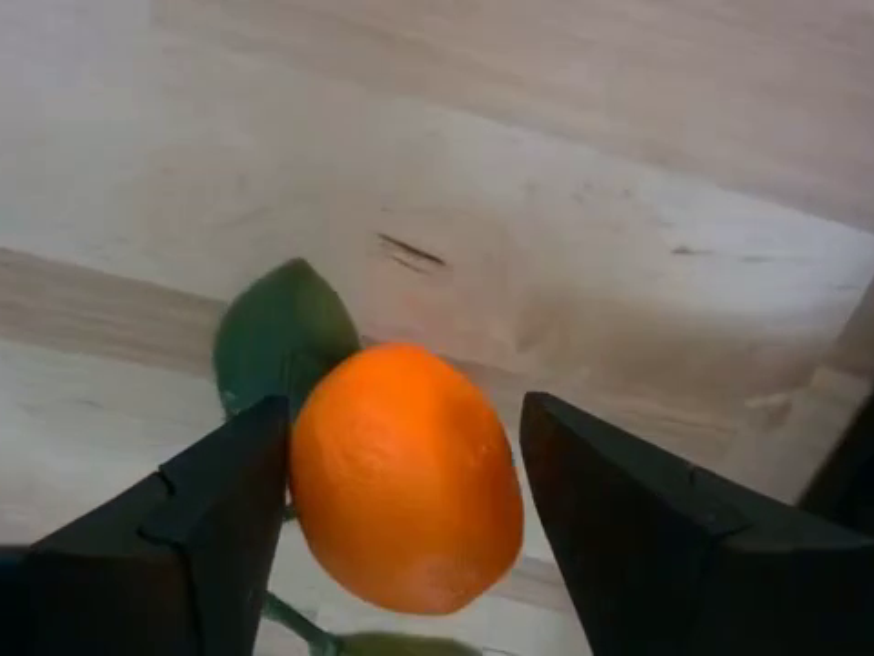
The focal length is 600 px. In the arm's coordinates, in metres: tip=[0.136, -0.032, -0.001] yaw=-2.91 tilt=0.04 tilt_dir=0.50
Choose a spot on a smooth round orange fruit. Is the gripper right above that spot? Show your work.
Smooth round orange fruit: at (405, 489)
Where the gripper would land: (420, 425)
Offset right in the image: about -0.004 m
Offset up in the image: about 0.002 m
Image right, in the arm's axes = (cos(yaw), sin(yaw)) = (cos(-2.91), sin(-2.91)) = (-0.973, -0.230)
Image up, in the arm's axes = (-sin(yaw), cos(yaw)) = (0.230, -0.973)
Move = offset right * image right + offset up * image up = -0.004 * (-0.973, -0.230) + 0.002 * (0.230, -0.973) = (0.004, -0.001) m
Target = tip + move = (0.136, -0.032) + (0.004, -0.001) = (0.140, -0.033) m
Length of the move = sqrt(0.004^2 + (-0.001)^2) = 0.004 m
Lined up (within 0.02 m)? 0.004 < 0.02, so yes
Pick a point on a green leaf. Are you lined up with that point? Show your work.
Green leaf: at (286, 336)
Where the gripper would land: (420, 425)
Offset right in the image: about -0.025 m
Offset up in the image: about 0.014 m
Image right, in the arm's axes = (cos(yaw), sin(yaw)) = (cos(-2.91), sin(-2.91)) = (-0.973, -0.230)
Image up, in the arm's axes = (-sin(yaw), cos(yaw)) = (0.230, -0.973)
Move = offset right * image right + offset up * image up = -0.025 * (-0.973, -0.230) + 0.014 * (0.230, -0.973) = (0.028, -0.008) m
Target = tip + move = (0.136, -0.032) + (0.028, -0.008) = (0.164, -0.040) m
Length of the move = sqrt(0.028^2 + (-0.008)^2) = 0.029 m
Lined up (within 0.02 m)? 0.029 >= 0.02, so no
